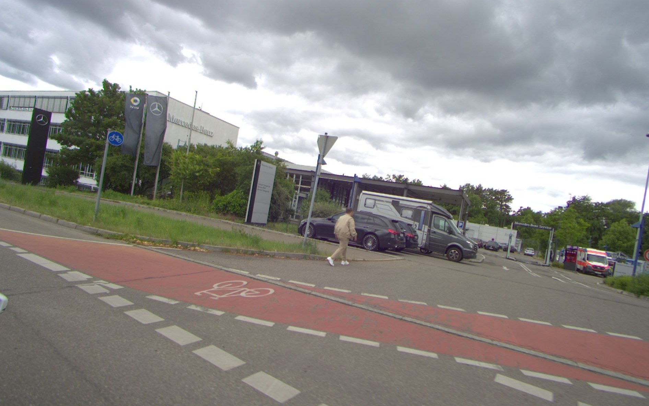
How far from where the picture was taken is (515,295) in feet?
27.2

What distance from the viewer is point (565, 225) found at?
122ft

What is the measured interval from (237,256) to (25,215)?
7.97 meters

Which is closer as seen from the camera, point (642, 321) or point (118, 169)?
point (642, 321)

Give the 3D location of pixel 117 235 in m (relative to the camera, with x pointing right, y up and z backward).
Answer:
(-5.54, -0.85, -9.07)

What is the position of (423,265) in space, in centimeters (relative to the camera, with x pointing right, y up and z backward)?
(344, -207, -1165)

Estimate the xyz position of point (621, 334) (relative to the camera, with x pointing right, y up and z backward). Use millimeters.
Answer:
(5297, -2241, -5956)

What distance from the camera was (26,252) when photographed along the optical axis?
6466 mm

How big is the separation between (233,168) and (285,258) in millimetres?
13039

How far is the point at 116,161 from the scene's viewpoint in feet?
85.6

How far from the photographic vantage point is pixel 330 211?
19.2 meters

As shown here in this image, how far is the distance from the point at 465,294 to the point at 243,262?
17.1 feet

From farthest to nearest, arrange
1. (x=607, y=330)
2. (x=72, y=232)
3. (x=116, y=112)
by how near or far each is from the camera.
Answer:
(x=116, y=112) → (x=72, y=232) → (x=607, y=330)

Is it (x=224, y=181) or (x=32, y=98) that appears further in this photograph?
(x=32, y=98)

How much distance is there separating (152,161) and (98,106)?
1257 centimetres

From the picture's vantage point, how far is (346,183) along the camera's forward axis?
3008 cm

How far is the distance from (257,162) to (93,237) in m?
8.55

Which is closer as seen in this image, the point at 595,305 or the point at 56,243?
the point at 56,243

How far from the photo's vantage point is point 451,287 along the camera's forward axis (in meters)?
8.15

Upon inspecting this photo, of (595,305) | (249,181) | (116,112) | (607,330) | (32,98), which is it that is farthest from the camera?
(32,98)

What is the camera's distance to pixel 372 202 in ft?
63.5

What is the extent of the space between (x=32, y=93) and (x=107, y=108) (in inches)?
1377

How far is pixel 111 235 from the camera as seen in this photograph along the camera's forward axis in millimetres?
9107
